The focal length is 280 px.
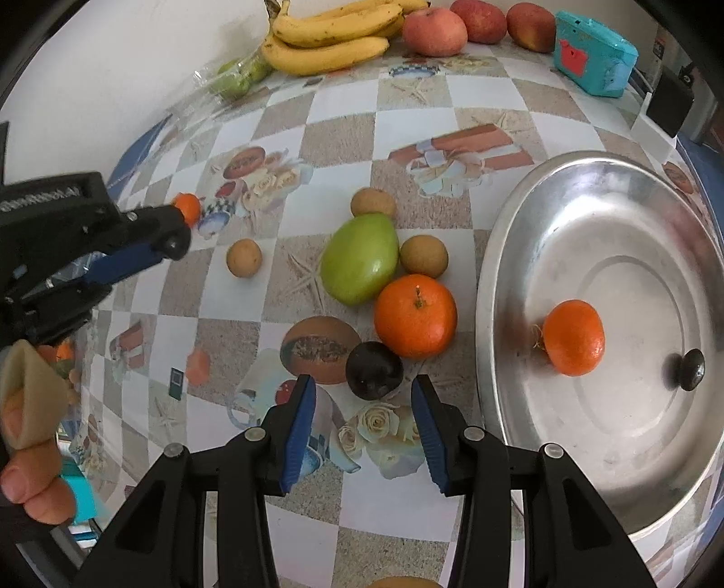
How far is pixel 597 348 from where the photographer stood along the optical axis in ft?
0.300

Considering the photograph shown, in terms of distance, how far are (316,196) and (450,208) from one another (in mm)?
96

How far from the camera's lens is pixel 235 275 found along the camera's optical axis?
179 millimetres

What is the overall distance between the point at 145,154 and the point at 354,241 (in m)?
0.546

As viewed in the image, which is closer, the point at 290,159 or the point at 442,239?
the point at 442,239

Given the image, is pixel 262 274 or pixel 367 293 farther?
pixel 262 274

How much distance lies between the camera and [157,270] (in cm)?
23.1

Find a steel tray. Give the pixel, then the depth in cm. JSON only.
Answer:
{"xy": [566, 190], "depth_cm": 11.9}

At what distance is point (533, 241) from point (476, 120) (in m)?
0.120

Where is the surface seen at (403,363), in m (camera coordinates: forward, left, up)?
(0.146, -0.023, -0.028)

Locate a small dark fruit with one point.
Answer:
[691, 369]

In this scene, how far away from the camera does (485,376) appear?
10.3 centimetres

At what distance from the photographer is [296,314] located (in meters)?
0.171

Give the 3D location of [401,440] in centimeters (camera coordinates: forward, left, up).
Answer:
(13.6, -2.2, -6.9)

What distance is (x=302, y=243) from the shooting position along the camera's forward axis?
0.599 feet

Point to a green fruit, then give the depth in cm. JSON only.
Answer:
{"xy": [361, 258], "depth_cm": 13.1}

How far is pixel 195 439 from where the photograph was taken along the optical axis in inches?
6.75

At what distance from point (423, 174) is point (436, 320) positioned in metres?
0.110

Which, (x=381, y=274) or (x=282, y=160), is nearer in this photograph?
(x=381, y=274)

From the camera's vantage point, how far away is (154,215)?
4.30 inches
